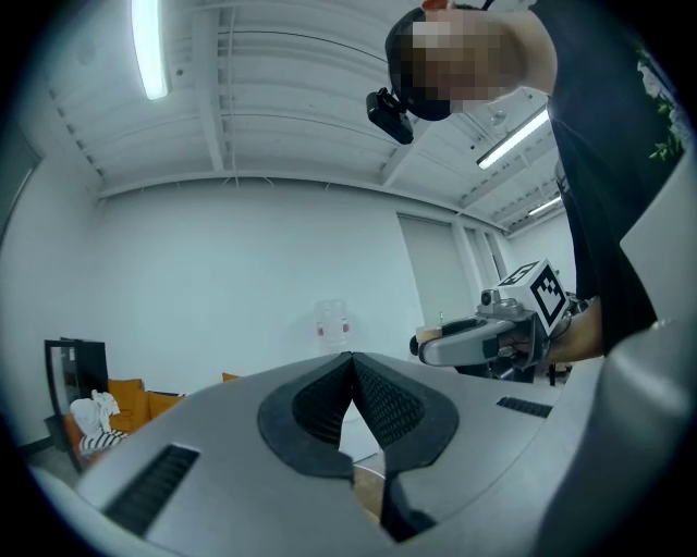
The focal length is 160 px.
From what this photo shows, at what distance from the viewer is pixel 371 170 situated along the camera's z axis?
6.654 ft

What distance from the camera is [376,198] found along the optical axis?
224.7cm

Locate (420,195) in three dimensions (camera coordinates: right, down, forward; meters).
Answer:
(1.145, -1.313, 2.367)

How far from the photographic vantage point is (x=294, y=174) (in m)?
1.67

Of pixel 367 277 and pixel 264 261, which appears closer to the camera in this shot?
pixel 264 261

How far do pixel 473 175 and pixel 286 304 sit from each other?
3.43 meters

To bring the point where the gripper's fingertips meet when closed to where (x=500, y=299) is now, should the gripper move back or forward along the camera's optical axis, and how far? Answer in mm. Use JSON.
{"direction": "forward", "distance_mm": 56}

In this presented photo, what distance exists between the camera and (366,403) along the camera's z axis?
0.09 meters

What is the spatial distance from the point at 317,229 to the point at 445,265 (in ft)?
7.32

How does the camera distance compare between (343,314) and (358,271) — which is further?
(358,271)

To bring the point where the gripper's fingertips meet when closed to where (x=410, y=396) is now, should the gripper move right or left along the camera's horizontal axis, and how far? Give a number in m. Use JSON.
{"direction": "right", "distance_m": 0.018}

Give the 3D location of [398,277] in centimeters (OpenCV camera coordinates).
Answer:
(59.5, 1.7, 197.4)

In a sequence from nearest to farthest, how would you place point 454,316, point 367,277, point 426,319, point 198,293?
point 198,293, point 367,277, point 426,319, point 454,316

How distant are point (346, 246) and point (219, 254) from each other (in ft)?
4.35

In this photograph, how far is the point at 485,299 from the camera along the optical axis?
18.9 centimetres

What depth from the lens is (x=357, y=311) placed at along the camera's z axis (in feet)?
5.46

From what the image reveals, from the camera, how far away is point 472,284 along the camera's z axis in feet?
9.01

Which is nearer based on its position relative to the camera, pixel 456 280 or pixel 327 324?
pixel 327 324

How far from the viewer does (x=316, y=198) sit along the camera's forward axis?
1.89 metres

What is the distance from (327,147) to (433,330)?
2.15m

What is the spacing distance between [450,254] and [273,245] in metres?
2.92

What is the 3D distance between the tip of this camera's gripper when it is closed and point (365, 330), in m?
1.61

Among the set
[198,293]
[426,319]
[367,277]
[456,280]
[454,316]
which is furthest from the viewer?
[456,280]

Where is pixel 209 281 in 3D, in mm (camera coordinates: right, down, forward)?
(-1286, 43, 1242)

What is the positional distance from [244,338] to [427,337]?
153.7 centimetres

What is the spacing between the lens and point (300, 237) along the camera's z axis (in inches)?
65.77

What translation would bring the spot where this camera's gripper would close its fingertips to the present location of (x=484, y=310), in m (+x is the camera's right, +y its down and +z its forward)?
(0.178, -0.006, 0.078)
